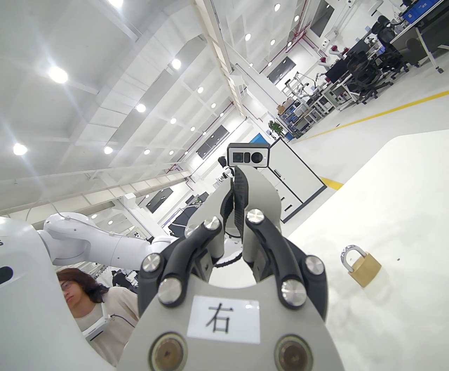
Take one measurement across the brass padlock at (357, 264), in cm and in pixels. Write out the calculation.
Actual span ≈ 4.4 cm
Opposite edges: (349, 274), (369, 253)
Apparent span = √((369 − 349)² + (274 − 253)²) = 29 px
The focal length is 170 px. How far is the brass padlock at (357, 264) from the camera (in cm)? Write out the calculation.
Distance = focal length × actual span ÷ apparent span = 170 × 4.4 ÷ 29 = 25.8 cm
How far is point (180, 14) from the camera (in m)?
2.525
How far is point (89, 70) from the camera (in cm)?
230.4
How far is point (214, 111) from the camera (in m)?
5.834
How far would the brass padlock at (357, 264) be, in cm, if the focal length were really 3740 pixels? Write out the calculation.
Distance = focal length × actual span ÷ apparent span = 3740 × 4.4 ÷ 29 = 567.4 cm
